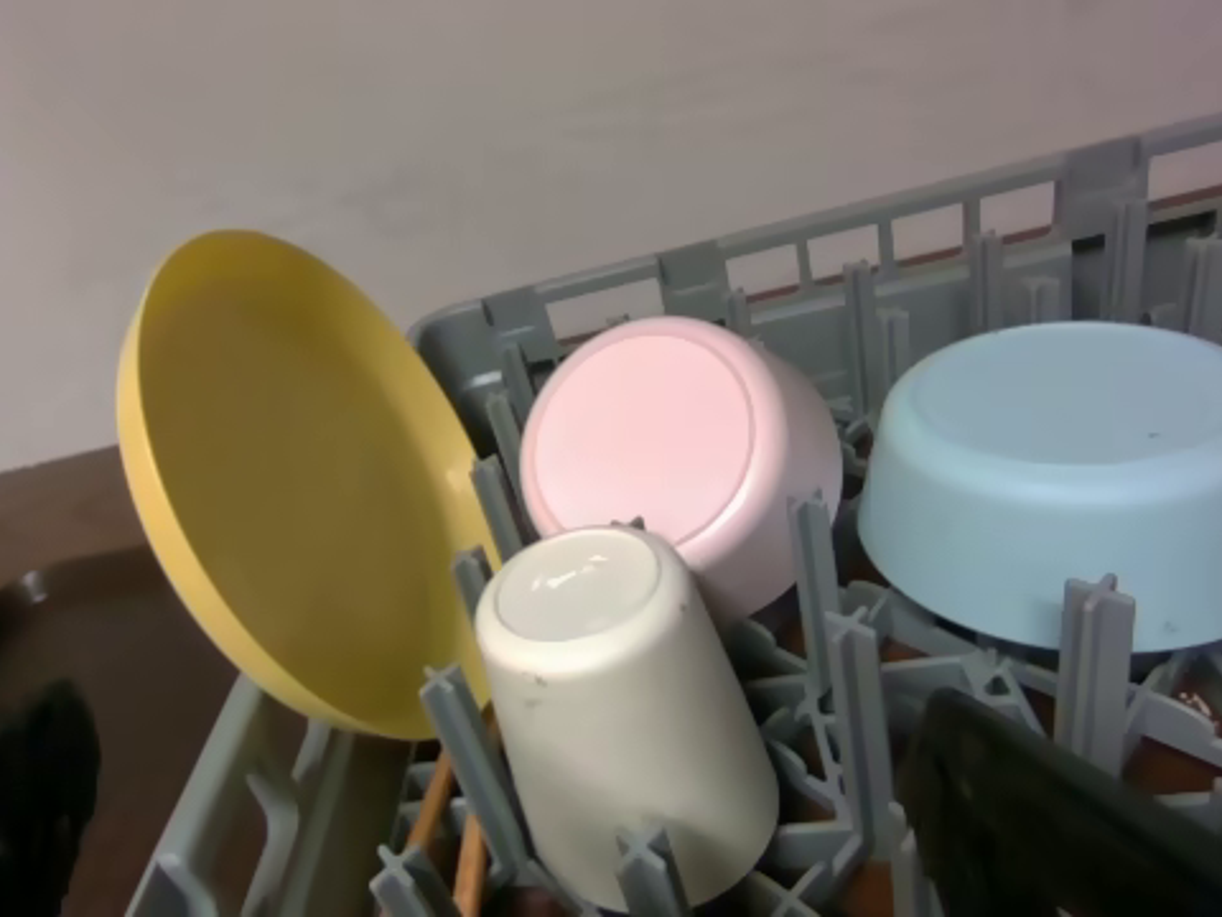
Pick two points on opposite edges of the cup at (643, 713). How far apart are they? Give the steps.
Real size ≈ 6.3 cm
Opposite edges: (510, 764), (736, 678)
Apparent size = √((736 - 510)² + (764 - 678)²) = 242 px
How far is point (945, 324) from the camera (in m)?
0.408
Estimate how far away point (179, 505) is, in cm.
20.8
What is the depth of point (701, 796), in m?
0.206
